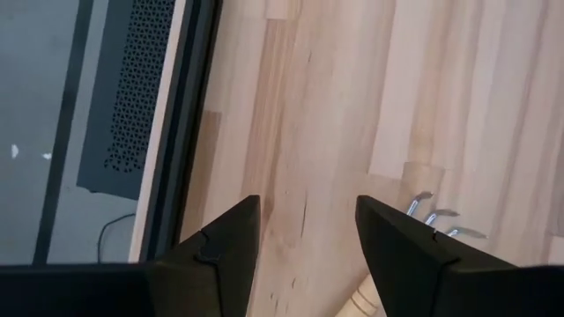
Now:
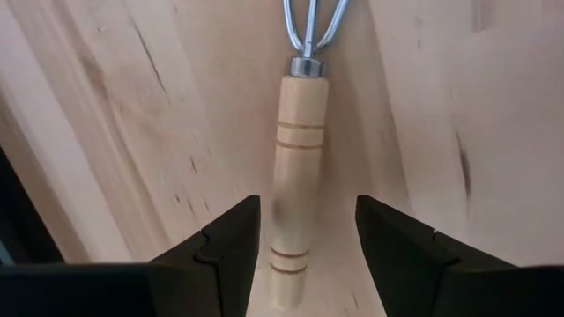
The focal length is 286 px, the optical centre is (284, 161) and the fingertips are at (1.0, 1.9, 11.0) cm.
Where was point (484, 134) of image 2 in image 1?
out of view
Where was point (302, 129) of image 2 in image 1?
[370, 305]
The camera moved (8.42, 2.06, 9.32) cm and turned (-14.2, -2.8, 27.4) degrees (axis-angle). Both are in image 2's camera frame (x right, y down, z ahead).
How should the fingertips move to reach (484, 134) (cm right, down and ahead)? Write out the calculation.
Same point in image 1: out of view, so can't triangulate
Depth ~ 10.5 cm
Right of the camera = (x - centre x) * depth / focal length = (484 - 284) * 10.5 / 286 = 7.3 cm
Down from the camera = (y - centre y) * depth / focal length = (134 - 161) * 10.5 / 286 = -1.0 cm
From the fingertips = (right, down, depth) - fingertips = (7.3, -1.0, 10.5) - (1.0, 1.9, 11.0) = (6.3, -2.9, -0.5) cm
Between the fingers? no
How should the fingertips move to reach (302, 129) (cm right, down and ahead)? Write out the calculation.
Same point in image 1: (370, 305)
Lens distortion: small
Without the rotation = (370, 305) rotated by (14.2, 2.8, -27.4) degrees = (417, 175)
Parallax in x = 417 - 302 = 115 px
Pixels from centre = 417 - 284 = 133 px
Depth = (focal length * move right - pixels from centre * move ahead) / parallax = (286 * 8.42 - 133 * 9.32) / 115 = (2408.12 - 1239.56) / 115 = 1168.56 / 115 = 10.2 cm
Right of the camera = (x - centre x) * depth / focal length = (302 - 284) * 10.2 / 286 = 0.6 cm
Down from the camera = (y - centre y) * depth / focal length = (129 - 161) * 10.2 / 286 = -1.1 cm
From the fingertips = (right, down, depth) - fingertips = (0.6, -1.1, 10.2) - (1.0, 1.9, 11.0) = (-0.4, -3.0, -0.8) cm
Between the fingers? no
